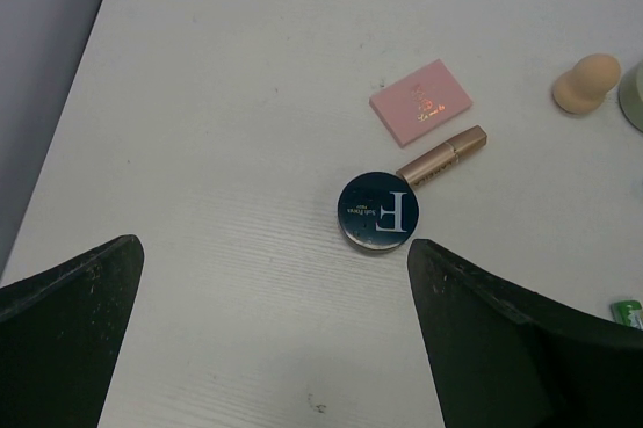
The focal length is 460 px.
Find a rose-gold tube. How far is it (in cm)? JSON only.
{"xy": [426, 167], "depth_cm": 36.6}
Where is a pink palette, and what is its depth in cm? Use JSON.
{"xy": [428, 98], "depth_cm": 39.2}
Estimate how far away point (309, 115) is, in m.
0.403
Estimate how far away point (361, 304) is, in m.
0.359
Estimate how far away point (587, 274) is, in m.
0.353
